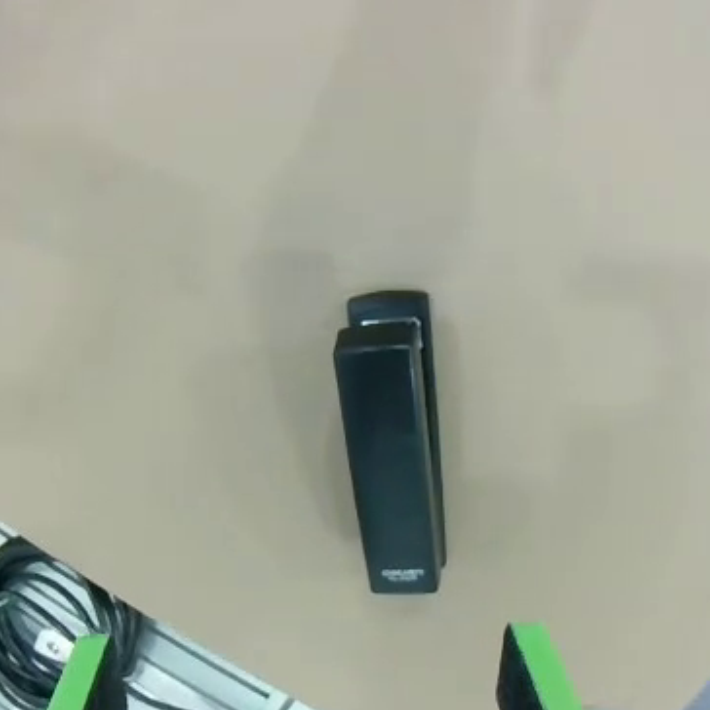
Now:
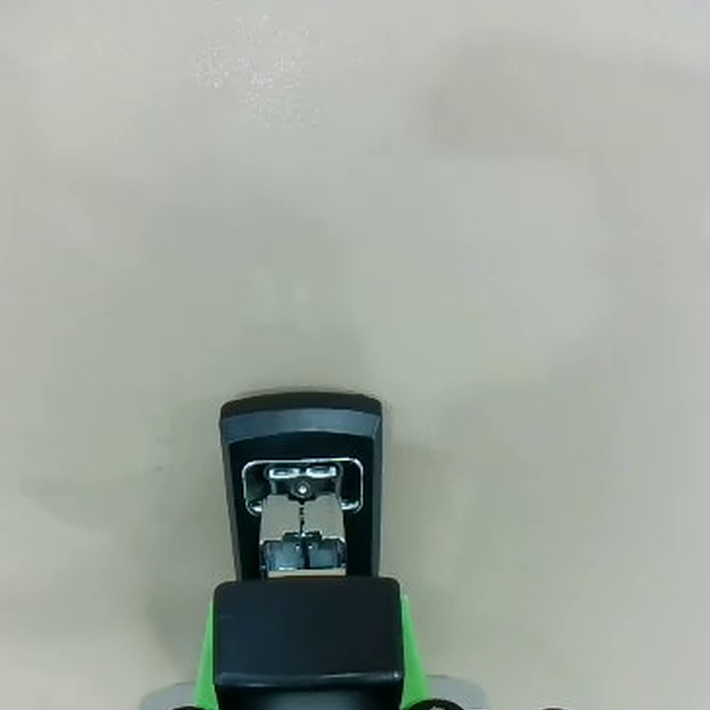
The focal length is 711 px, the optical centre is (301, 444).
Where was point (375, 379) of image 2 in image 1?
[436, 278]
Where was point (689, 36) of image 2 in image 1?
[575, 106]
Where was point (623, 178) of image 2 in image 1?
[548, 174]
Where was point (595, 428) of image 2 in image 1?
[550, 302]
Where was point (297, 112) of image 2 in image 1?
[398, 148]
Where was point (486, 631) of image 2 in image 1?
[504, 438]
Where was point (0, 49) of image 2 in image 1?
[251, 111]
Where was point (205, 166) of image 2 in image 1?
[355, 173]
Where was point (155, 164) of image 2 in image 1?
[330, 172]
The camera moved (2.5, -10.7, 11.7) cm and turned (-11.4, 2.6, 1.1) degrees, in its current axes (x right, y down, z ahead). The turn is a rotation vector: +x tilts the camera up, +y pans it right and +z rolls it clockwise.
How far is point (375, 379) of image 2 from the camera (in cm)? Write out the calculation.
Same point in image 1: (436, 278)
Lens distortion: small
Corrected for the turn = (436, 278) rotated by (11.4, -2.6, -1.1) degrees = (406, 119)
Parallax in y = 119 − 379 = -260 px
Pixels from centre = 119 − 444 = -325 px
Depth = (focal length × move down − pixels from centre × move ahead) ÷ parallax = (711 × (-10.7) − (-325) × 11.7) ÷ (-260) = (-7607.7 − (-3802.5)) ÷ (-260) = -3805.2 ÷ (-260) = 14.6 cm
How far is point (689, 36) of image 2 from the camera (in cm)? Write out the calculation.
Same point in image 1: (575, 106)
Lens distortion: too large to triangulate
Depth ≈ 9.7 cm
